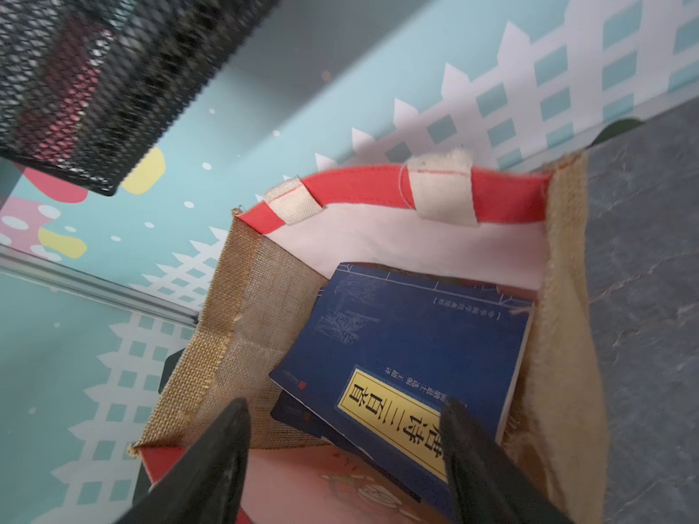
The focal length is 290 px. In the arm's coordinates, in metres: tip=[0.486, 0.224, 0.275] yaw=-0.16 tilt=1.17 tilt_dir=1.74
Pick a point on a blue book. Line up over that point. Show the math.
Blue book: at (404, 341)
Where the gripper would land: (519, 453)
Offset right in the picture ≈ -0.039 m
Offset up in the picture ≈ 0.069 m
Picture right, in the arm's axes = (cos(yaw), sin(yaw)) = (cos(-0.16), sin(-0.16)) = (0.987, -0.159)
Picture up, in the arm's axes = (-sin(yaw), cos(yaw)) = (0.159, 0.987)
Move = offset right · picture right + offset up · picture up = -0.039 · (0.987, -0.159) + 0.069 · (0.159, 0.987) = (-0.028, 0.074) m
Target = tip + move = (0.486, 0.224) + (-0.028, 0.074) = (0.458, 0.298) m
Distance to move = √((-0.028)² + 0.074²) = 0.079 m
Lined up already (within 0.02 m)? 0.079 ≥ 0.02, so no
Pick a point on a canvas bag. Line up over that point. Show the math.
Canvas bag: at (433, 215)
Where the gripper would land: (519, 453)
Offset right in the picture ≈ 0.025 m (measured parallel to the ground, though from here the point appears left of the landing spot)
Offset up in the picture ≈ 0.105 m
Picture right, in the arm's axes = (cos(yaw), sin(yaw)) = (cos(-0.16), sin(-0.16)) = (0.987, -0.159)
Picture up, in the arm's axes = (-sin(yaw), cos(yaw)) = (0.159, 0.987)
Move = offset right · picture right + offset up · picture up = 0.025 · (0.987, -0.159) + 0.105 · (0.159, 0.987) = (0.041, 0.100) m
Target = tip + move = (0.486, 0.224) + (0.041, 0.100) = (0.527, 0.324) m
Distance to move = √(0.041² + 0.100²) = 0.108 m
Lined up already (within 0.02 m)? 0.108 ≥ 0.02, so no
